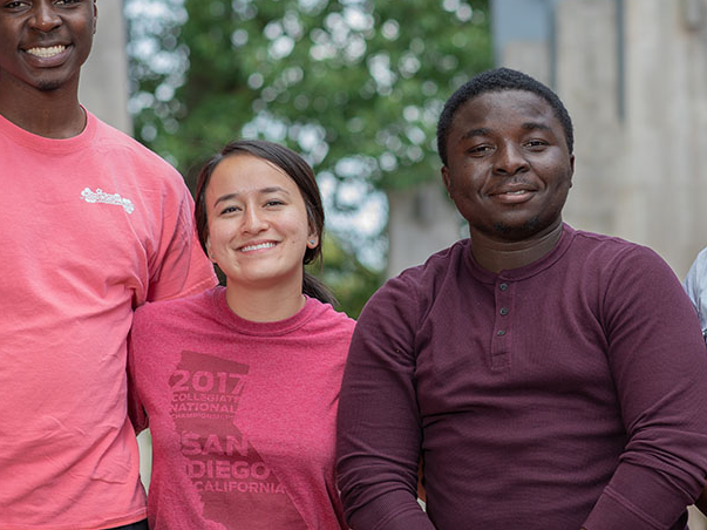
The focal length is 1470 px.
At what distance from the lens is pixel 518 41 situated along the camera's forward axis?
11891 mm

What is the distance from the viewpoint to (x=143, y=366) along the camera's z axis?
3.03 meters

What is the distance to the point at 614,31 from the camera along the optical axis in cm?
1055

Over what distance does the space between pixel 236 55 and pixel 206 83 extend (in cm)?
139

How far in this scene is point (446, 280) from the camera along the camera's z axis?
2888mm

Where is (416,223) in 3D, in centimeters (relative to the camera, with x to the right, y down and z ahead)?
(54, -35, 1238)

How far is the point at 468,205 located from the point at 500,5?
9684 millimetres

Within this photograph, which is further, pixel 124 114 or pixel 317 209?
pixel 124 114

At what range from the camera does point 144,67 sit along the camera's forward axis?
15.7 m

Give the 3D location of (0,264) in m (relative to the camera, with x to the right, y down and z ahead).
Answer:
(-0.69, 0.00, 2.88)

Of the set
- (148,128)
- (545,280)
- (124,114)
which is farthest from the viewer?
(148,128)

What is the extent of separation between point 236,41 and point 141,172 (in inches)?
467

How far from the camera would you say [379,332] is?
284 cm

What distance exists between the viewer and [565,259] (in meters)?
2.80

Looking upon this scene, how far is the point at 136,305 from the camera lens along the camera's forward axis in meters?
3.14

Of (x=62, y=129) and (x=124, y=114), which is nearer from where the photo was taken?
(x=62, y=129)

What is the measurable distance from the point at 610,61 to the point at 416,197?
2.44 meters

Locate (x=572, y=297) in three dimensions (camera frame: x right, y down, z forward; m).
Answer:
(0.41, 0.06, 2.73)

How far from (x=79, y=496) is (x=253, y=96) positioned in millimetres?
12567

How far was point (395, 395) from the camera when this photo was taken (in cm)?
279

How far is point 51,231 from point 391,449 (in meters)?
0.81

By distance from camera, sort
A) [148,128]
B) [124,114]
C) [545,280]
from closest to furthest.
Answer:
[545,280] → [124,114] → [148,128]
